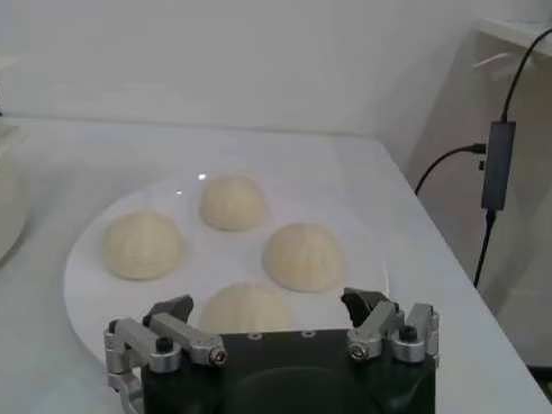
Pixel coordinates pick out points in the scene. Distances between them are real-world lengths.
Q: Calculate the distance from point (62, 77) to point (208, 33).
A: It's about 27.4 centimeters.
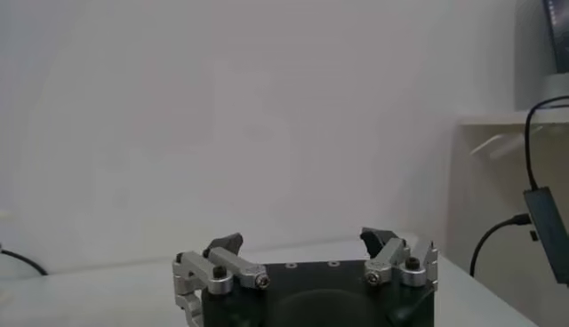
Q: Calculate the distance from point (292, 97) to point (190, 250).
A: It's about 35.9 centimeters.
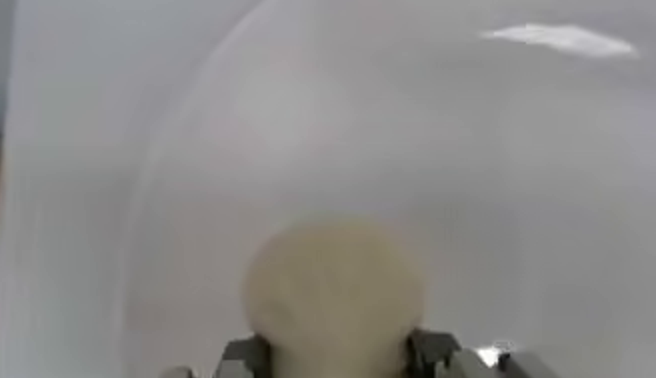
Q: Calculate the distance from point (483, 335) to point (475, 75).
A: It's about 11.0 centimeters.
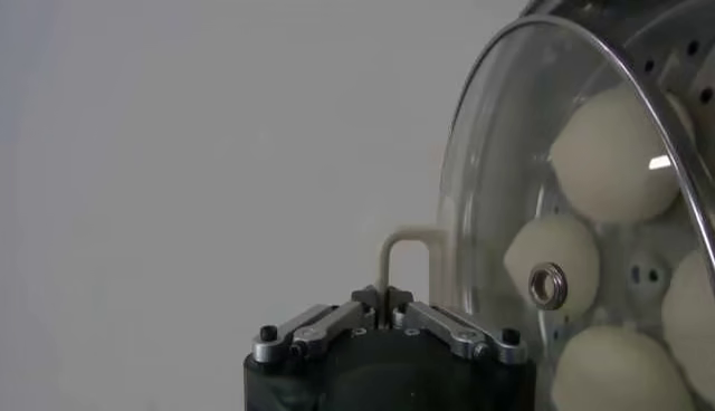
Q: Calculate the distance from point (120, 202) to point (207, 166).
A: It's about 13.9 centimeters.
